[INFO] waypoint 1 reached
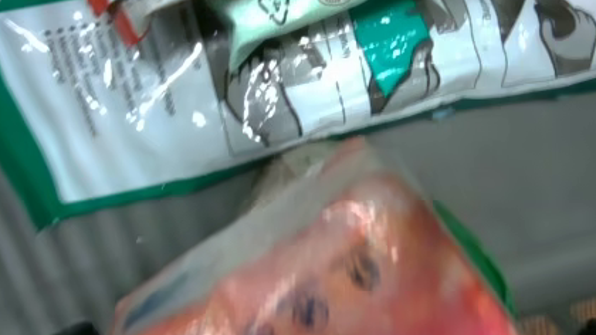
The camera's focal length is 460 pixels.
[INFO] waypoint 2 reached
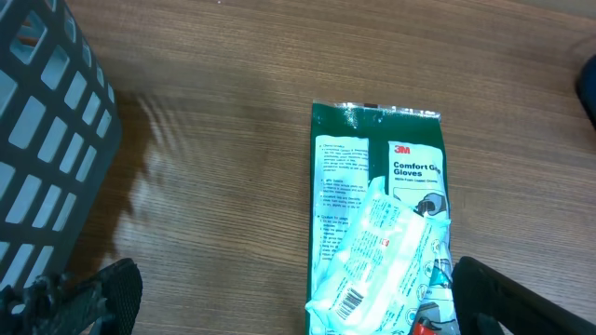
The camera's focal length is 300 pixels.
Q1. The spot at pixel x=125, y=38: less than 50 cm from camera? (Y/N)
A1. Y

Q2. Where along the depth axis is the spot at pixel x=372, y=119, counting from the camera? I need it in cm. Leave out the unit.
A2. 31.3

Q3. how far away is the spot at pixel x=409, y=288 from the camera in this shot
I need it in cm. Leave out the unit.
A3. 22.6

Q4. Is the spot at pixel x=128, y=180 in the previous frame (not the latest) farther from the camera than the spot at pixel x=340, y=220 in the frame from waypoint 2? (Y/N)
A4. N

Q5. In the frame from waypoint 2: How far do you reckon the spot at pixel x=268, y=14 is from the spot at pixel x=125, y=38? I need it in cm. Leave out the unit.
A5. 15.7

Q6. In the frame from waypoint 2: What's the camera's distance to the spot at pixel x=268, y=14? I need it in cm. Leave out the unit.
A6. 34.9

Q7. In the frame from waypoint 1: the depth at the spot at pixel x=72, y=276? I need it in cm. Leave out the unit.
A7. 16.9

